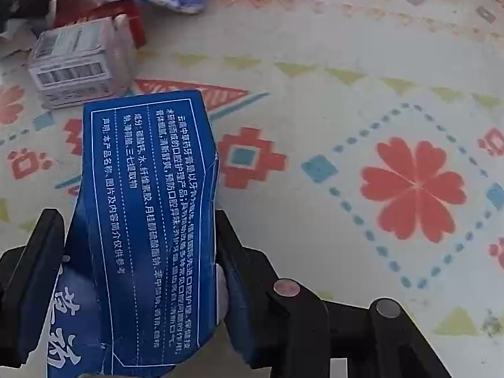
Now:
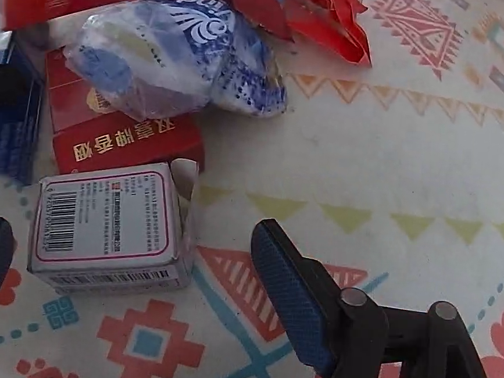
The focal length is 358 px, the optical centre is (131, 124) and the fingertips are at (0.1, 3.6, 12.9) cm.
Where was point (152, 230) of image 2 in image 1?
[94, 41]
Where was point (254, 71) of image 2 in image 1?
out of view
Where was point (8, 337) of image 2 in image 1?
[7, 140]
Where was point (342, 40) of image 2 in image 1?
out of view
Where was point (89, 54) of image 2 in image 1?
out of view
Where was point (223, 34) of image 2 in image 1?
out of view
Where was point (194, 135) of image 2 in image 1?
[134, 14]
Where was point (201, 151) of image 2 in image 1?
[141, 28]
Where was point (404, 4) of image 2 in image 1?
out of view
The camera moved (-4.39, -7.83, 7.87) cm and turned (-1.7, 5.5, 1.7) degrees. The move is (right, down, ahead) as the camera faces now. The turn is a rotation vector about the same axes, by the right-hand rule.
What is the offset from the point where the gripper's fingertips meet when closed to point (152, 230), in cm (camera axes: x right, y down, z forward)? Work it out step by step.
Match in image 1: (94, 41)
Lens distortion: small
Without the rotation = (94, 41) rotated by (1.7, -5.5, -1.7) degrees = (56, 30)
Disparity in y = 30 - 230 = -200 px
Pixels from centre = 30 - 124 = -94 px
Depth = (focal length * move down - pixels from centre * move ahead) / disparity = (358 * (-7.83) - (-94) * 7.87) / (-200) = (-2803.14 - (-739.78)) / (-200) = -2063.36 / (-200) = 10.3 cm
Right of the camera = (x - centre x) * depth / focal length = (152 - 131) * 10.3 / 358 = 0.6 cm
Down from the camera = (y - centre y) * depth / focal length = (230 - 124) * 10.3 / 358 = 3.0 cm
Offset = (right, down, depth) - fingertips = (0.6, 3.0, 10.3) - (0.1, 3.6, 12.9) = (0.5, -0.6, -2.6) cm
Between the fingers? maybe
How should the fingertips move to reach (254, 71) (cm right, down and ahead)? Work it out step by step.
Match in image 1: out of view, so can't triangulate
Estimated depth: about 13.9 cm
Right of the camera: about 5.1 cm
Down from the camera: about -2.2 cm
Offset = (right, down, depth) - fingertips = (5.1, -2.2, 13.9) - (0.1, 3.6, 12.9) = (5.0, -5.8, 1.0) cm
Between the fingers? no
